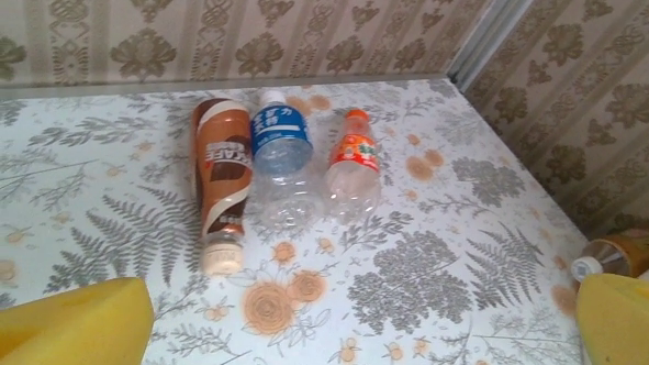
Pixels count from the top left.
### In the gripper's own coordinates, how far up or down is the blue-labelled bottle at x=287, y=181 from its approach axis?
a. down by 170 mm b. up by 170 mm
a.

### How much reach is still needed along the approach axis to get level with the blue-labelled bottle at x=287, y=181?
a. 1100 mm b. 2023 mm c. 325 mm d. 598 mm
c.

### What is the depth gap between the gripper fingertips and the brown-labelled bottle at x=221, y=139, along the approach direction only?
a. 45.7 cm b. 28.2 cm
b.

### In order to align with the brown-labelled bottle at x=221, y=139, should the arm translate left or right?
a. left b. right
a.

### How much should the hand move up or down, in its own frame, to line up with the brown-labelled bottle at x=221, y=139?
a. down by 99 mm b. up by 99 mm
a.

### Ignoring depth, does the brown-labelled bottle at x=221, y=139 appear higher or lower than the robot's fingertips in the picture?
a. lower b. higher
b.

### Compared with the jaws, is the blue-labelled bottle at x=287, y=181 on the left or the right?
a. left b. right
a.

